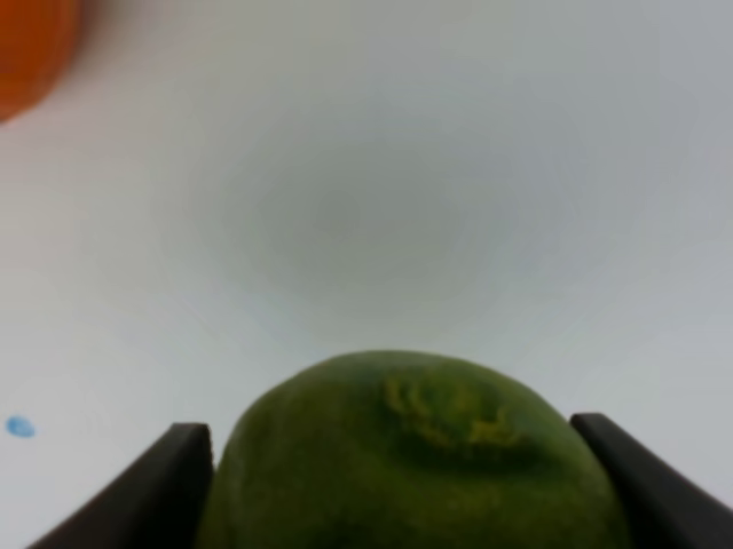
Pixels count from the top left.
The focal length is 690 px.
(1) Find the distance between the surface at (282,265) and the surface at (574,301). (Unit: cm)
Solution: 8.7 centimetres.
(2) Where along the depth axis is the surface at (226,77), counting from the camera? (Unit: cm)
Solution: 17.6 centimetres.
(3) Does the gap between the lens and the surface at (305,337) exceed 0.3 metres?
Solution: No.
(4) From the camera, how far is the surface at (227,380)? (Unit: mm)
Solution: 204 millimetres.
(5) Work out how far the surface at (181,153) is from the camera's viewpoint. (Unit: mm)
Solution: 181 millimetres.
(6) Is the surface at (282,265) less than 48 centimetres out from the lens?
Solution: Yes.
